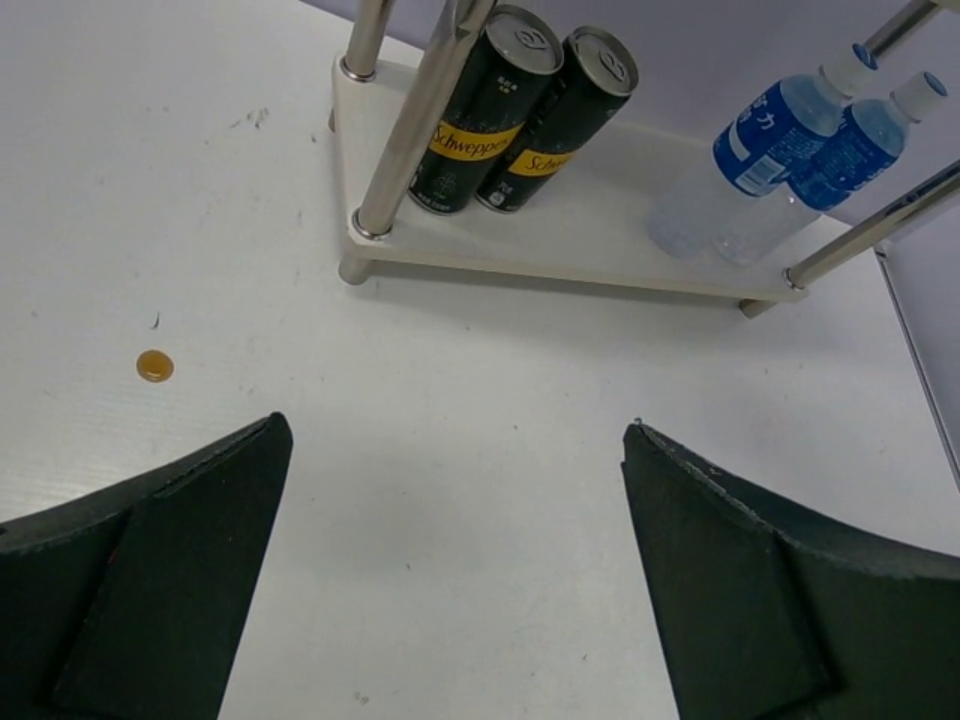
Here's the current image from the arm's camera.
forward fingertip travel left to the shelf leg seen at column 461, row 21 (centimetres)	22.4
lateral correction for the bottle seen at column 788, row 123 (centimetres; count left as positive)	-23.1
the bottle seen at column 788, row 123 observed depth (centimetres)	42.9
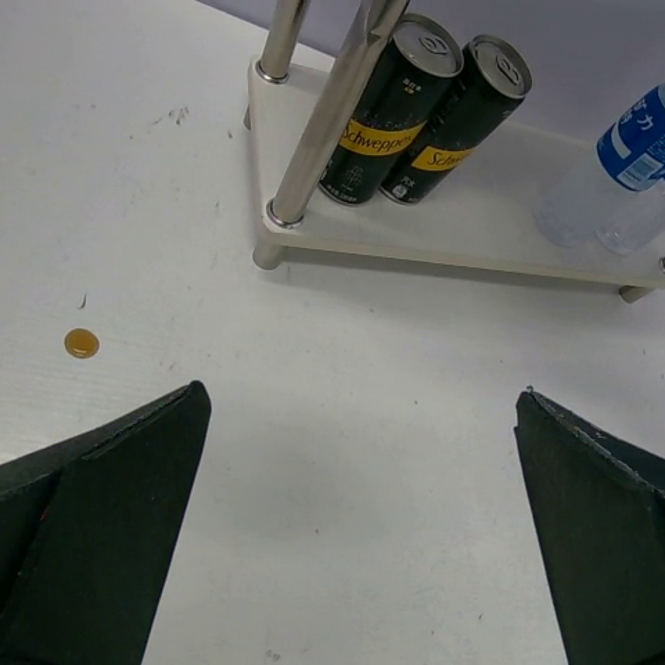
forward fingertip travel left to the shelf leg seen at column 376, row 20 (centimetres)	22.2
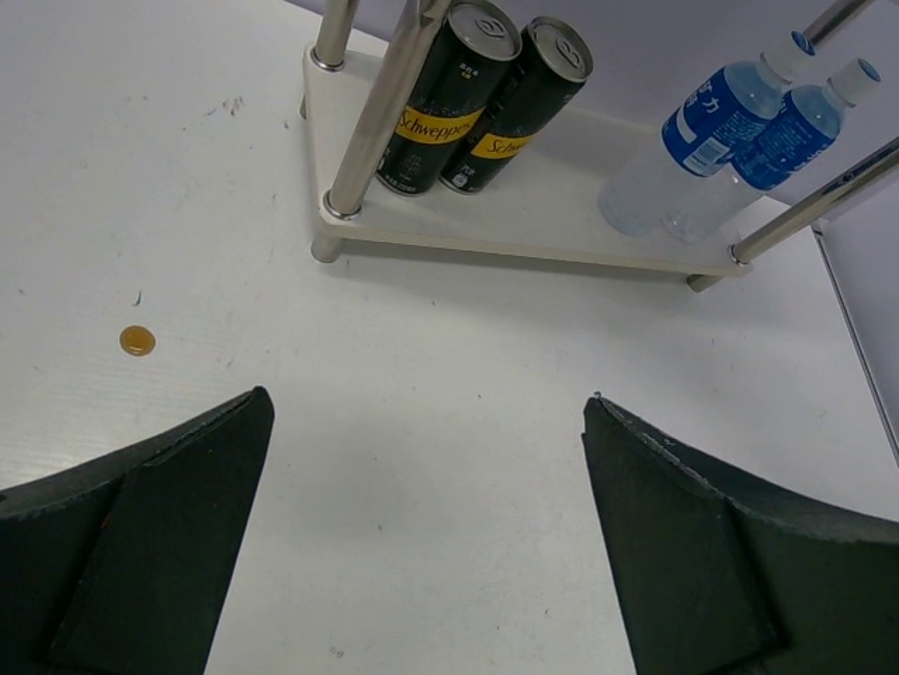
forward fingertip travel left to the shelf leg seen at column 419, row 21 (centimetres)	22.6
